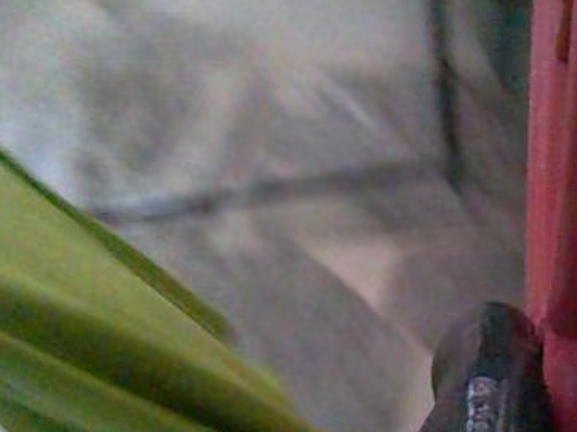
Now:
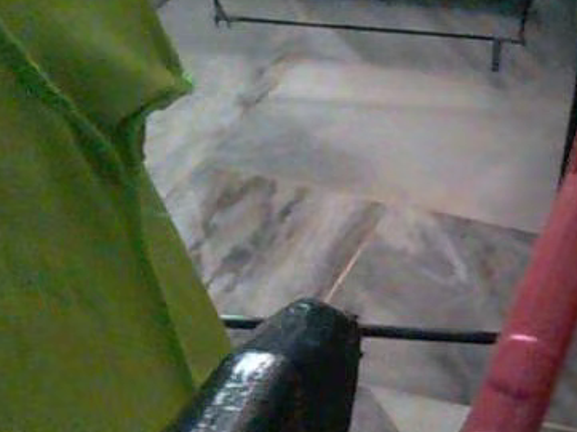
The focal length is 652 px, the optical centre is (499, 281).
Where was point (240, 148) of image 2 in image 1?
[105, 43]
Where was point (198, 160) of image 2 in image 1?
[64, 64]
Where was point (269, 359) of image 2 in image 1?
on the gripper
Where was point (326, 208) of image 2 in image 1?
[212, 86]
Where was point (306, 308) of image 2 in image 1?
on the gripper
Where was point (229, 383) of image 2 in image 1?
on the gripper
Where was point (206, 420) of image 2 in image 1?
on the gripper
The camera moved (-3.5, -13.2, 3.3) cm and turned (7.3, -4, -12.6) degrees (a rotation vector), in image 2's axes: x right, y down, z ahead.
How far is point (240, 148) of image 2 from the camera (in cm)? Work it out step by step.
Same point in image 1: (105, 43)
Lens distortion: small
With the camera's turn undone = (105, 43) rotated by (-7.3, 4, 12.6) degrees = (227, 71)
Disparity in y = 71 - 148 = -77 px
Pixels from centre = 71 - 281 = -210 px
Depth = (focal length * move down - pixels from centre * move ahead) / disparity = (652 * (-13.2) - (-210) * 3.3) / (-77) = (-8606.4 - (-693)) / (-77) = -7913.4 / (-77) = 102.8 cm
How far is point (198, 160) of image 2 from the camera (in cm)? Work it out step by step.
Same point in image 1: (64, 64)
Lens distortion: small
With the camera's turn undone = (64, 64) rotated by (-7.3, 4, 12.6) degrees = (186, 82)
Disparity in y = 82 - 160 = -78 px
Pixels from centre = 82 - 281 = -199 px
Depth = (focal length * move down - pixels from centre * move ahead) / disparity = (652 * (-13.2) - (-199) * 3.3) / (-78) = (-8606.4 - (-656.7)) / (-78) = -7949.7 / (-78) = 101.9 cm
